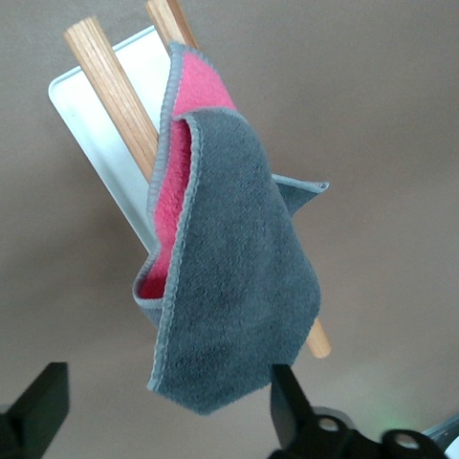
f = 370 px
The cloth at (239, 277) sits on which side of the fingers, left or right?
Right.
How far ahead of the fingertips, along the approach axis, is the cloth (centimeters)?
1.5 centimeters.
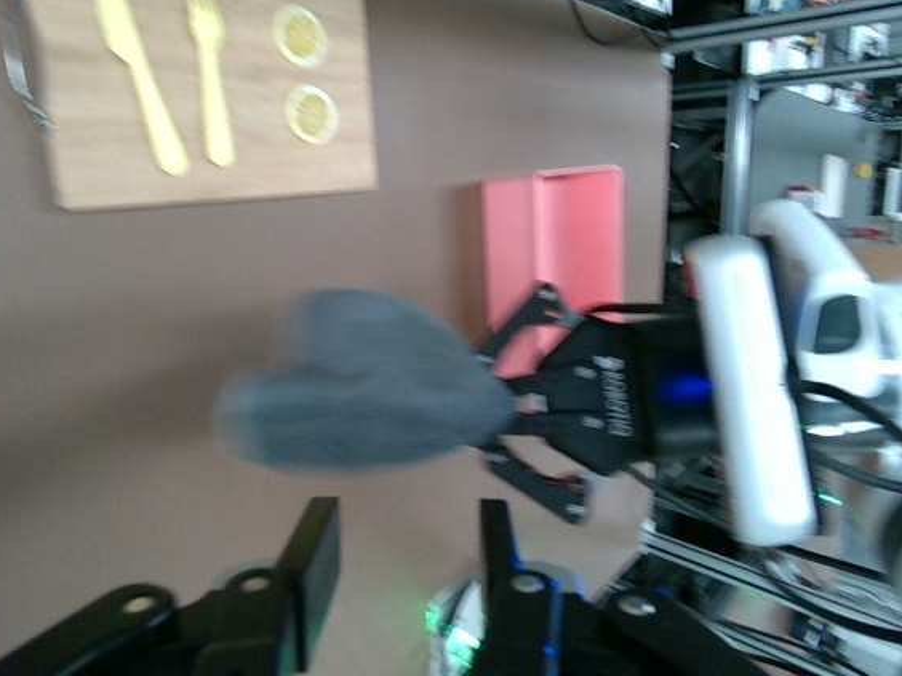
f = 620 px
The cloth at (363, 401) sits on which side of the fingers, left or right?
Left.
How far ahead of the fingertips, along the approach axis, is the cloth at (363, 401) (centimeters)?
14.1 centimeters.
